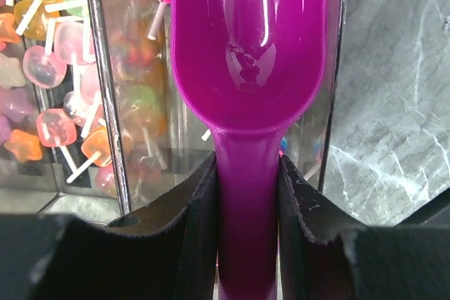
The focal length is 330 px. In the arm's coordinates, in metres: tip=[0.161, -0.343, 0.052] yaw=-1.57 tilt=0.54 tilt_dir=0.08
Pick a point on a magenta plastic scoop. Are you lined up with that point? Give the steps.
Magenta plastic scoop: at (248, 29)
Going straight down, the gripper lands at: (252, 160)
Offset right in the image ≈ -0.003 m
Offset up in the image ≈ 0.056 m
Image right, in the arm's axes = (cos(yaw), sin(yaw)) = (cos(-1.57), sin(-1.57)) = (0.001, -1.000)
Image up, in the arm's axes = (-sin(yaw), cos(yaw)) = (1.000, 0.001)
Move = offset right × image right + offset up × image up = -0.003 × (0.001, -1.000) + 0.056 × (1.000, 0.001) = (0.056, 0.003) m
New position = tip + move = (0.161, -0.343) + (0.056, 0.003) = (0.217, -0.340) m
Length of the move = √(0.056² + 0.003²) = 0.056 m
Lined up (within 0.02 m)? 0.056 ≥ 0.02, so no
